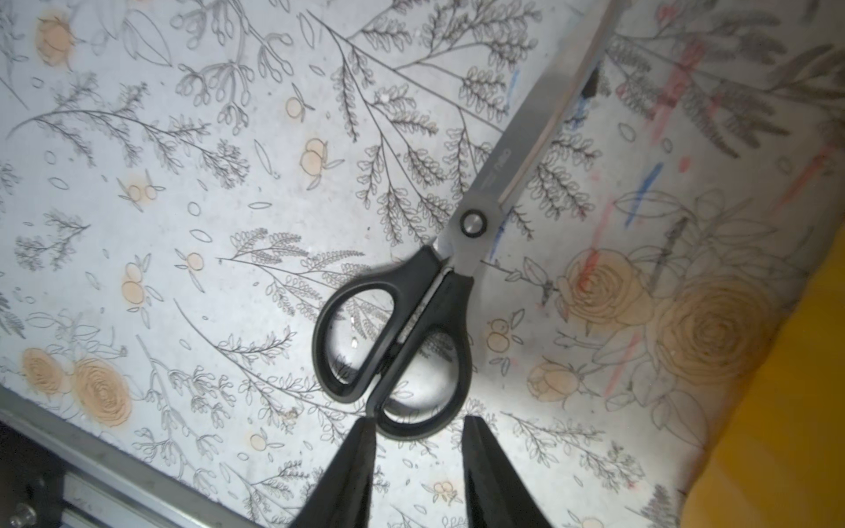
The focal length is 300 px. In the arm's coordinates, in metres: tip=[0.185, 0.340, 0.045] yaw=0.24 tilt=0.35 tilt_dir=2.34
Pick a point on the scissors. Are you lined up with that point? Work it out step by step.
Scissors: pixel (432, 277)
Where the gripper would land: (434, 377)
Gap right in the picture ≈ -0.001 m
Gap up in the picture ≈ 0.041 m
Picture right, in the arm's axes = (cos(yaw), sin(yaw)) = (cos(0.24), sin(0.24)) = (0.971, 0.238)
Picture up, in the arm's axes = (-sin(yaw), cos(yaw)) = (-0.238, 0.971)
Move = gap right × picture right + gap up × picture up = -0.001 × (0.971, 0.238) + 0.041 × (-0.238, 0.971) = (-0.011, 0.040) m
Goal = tip + move = (0.185, 0.340) + (-0.011, 0.040) = (0.174, 0.380) m
Length of the move = √((-0.011)² + 0.040²) = 0.041 m
Lined up (within 0.02 m)? 0.041 ≥ 0.02, so no
